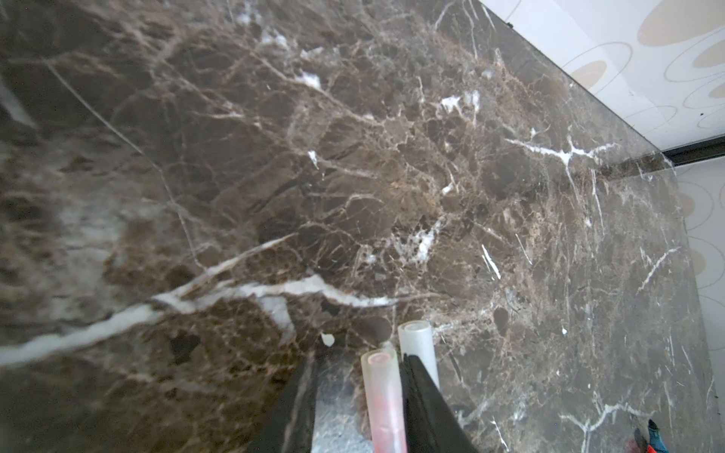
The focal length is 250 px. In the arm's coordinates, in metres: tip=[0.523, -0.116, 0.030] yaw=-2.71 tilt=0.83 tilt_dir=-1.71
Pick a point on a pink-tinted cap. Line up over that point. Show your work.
Pink-tinted cap: at (382, 396)
Where the gripper would land: (342, 360)
Gap right in the picture ≈ 0.014 m
Gap up in the picture ≈ -0.013 m
Picture right, in the arm's axes = (cos(yaw), sin(yaw)) = (cos(-2.71), sin(-2.71)) = (-0.908, -0.418)
Picture up, in the arm's axes = (-sin(yaw), cos(yaw)) = (0.418, -0.908)
Move = gap right × picture right + gap up × picture up = 0.014 × (-0.908, -0.418) + (-0.013) × (0.418, -0.908) = (-0.018, 0.006) m
New position = tip + move = (0.523, -0.116) + (-0.018, 0.006) = (0.505, -0.110) m
Distance to move = √((-0.018)² + 0.006²) = 0.019 m
Lined up before the move (within 0.02 m)? 0.019 < 0.02, so yes
